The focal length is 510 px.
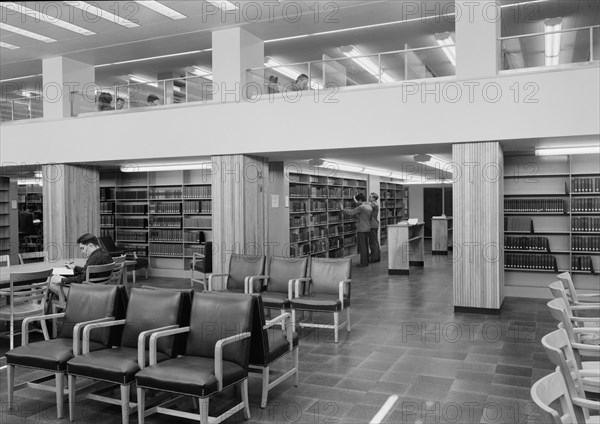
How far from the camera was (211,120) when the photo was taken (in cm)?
850

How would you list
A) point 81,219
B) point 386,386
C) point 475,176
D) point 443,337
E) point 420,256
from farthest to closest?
point 420,256 > point 81,219 > point 475,176 > point 443,337 > point 386,386

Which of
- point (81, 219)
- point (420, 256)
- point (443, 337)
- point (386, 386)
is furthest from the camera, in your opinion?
point (420, 256)

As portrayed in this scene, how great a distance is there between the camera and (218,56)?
28.1ft

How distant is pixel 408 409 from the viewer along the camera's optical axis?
3.85 m

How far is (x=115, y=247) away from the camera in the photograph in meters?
10.3

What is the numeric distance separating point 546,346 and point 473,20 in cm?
560

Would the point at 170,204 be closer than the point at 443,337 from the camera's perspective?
No

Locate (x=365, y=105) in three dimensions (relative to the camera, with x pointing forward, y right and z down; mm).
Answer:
(7508, 962, -1564)

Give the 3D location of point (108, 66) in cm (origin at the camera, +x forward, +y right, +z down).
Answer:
(1090, -408, -310)

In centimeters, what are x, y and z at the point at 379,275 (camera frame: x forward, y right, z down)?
(1079, 168, 134)

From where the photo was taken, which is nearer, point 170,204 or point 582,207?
point 582,207

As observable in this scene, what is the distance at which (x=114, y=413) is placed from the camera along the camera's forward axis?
12.4ft

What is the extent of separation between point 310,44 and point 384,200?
8.18 m

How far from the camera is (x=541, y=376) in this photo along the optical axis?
4473 millimetres

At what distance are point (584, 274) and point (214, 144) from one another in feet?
20.4

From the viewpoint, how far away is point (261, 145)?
8156 millimetres

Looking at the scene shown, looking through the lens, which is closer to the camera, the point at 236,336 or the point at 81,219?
the point at 236,336

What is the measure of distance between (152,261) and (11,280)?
19.7 ft

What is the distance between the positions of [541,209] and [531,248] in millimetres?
647

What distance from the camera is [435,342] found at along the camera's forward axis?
5.69 m

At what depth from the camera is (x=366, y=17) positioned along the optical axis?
26.7ft

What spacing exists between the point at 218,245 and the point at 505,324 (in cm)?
459
